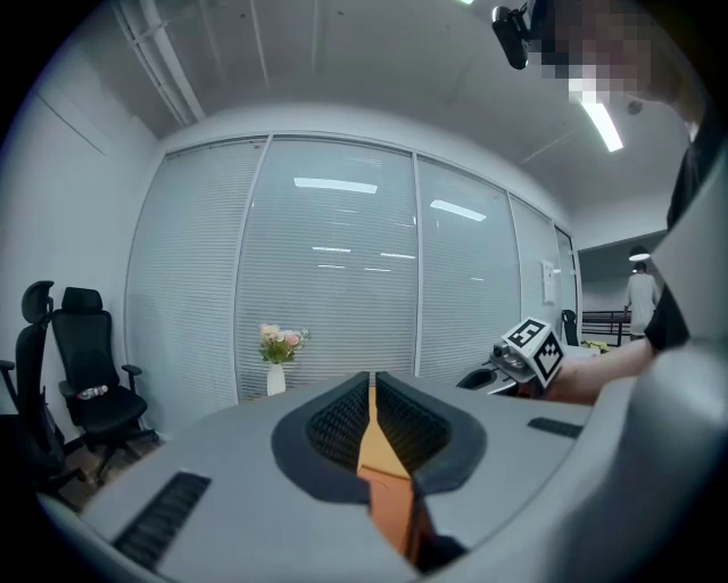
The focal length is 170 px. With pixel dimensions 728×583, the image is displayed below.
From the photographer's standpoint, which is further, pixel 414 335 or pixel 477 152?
pixel 477 152

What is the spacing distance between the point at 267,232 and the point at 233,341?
2.148 feet

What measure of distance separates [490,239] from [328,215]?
130.1cm

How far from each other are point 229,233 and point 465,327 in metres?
1.668

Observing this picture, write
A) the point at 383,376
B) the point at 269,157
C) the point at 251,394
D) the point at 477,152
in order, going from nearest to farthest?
the point at 383,376 < the point at 251,394 < the point at 269,157 < the point at 477,152

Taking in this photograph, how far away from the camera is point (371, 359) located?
0.967m

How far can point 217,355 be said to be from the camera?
782mm

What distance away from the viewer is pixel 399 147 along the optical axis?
43.61 inches

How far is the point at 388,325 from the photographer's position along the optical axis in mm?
1002

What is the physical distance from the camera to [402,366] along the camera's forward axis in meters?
0.999

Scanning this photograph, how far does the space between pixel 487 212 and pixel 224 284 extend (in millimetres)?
2036

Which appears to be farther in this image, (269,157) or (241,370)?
(269,157)

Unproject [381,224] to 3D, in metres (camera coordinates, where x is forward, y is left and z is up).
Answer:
(1.040, -0.097, 0.412)

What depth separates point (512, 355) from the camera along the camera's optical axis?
214mm

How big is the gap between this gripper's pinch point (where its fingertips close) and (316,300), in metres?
0.872

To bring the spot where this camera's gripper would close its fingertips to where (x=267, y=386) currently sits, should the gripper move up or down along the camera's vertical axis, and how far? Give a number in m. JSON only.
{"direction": "down", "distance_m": 0.332}

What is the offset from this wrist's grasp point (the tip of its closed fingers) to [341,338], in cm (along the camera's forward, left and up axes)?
(83.4, 14.6, -22.2)

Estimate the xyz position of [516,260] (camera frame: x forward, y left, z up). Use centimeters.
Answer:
(129.1, -140.9, 28.0)

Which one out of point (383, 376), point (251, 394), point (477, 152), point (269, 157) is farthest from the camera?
point (477, 152)

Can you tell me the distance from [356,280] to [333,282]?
0.131m

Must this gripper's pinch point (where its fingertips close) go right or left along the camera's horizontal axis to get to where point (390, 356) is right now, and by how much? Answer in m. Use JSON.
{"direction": "right", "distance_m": 0.139}

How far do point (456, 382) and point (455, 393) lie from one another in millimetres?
255

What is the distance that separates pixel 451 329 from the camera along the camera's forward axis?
1081 millimetres

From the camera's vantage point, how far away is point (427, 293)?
3.488 feet

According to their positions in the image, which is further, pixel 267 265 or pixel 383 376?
pixel 267 265

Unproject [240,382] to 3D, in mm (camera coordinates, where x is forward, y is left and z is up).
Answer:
(804, 737, -540)

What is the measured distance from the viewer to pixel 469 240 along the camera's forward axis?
1.173 metres
